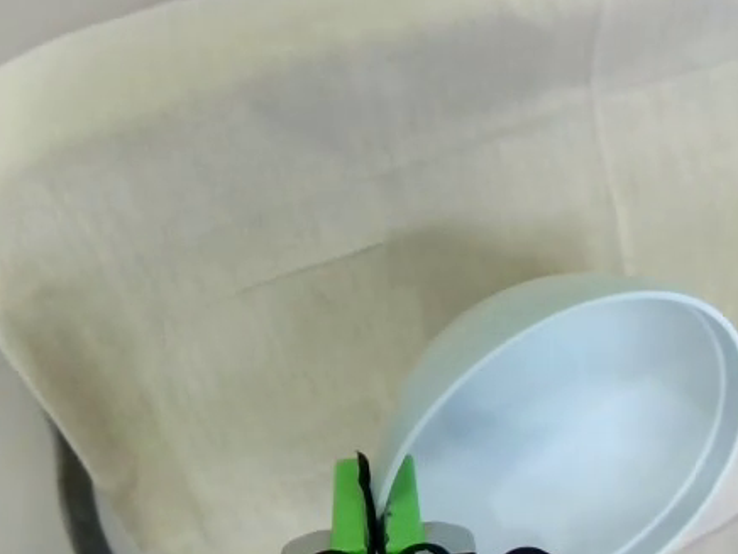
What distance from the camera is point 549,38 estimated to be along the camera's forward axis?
0.185 metres

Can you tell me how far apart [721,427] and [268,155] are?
0.530 feet

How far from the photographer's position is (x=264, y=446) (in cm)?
20.3

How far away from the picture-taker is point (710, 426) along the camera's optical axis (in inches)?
6.53

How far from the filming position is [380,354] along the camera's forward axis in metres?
0.202

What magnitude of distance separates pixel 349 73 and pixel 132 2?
2.71 inches

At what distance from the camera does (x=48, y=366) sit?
178mm

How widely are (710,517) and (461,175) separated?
0.715ft

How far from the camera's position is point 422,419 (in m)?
0.129

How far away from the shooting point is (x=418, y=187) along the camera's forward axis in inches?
7.44

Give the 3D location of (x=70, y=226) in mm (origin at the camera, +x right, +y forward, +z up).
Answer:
(-90, 170, 15)

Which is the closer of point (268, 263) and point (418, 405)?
point (418, 405)

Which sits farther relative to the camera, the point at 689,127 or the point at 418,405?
the point at 689,127

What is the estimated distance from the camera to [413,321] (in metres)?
0.201

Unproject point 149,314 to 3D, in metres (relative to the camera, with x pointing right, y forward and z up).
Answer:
(-0.068, 0.183, -0.012)

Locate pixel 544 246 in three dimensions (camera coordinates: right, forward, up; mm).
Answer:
(59, 203, 10)

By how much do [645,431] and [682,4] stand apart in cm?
15.0

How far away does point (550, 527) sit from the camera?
175 millimetres

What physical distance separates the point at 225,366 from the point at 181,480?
0.047 metres

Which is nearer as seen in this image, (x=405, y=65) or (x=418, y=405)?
(x=418, y=405)

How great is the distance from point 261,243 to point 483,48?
0.303 ft
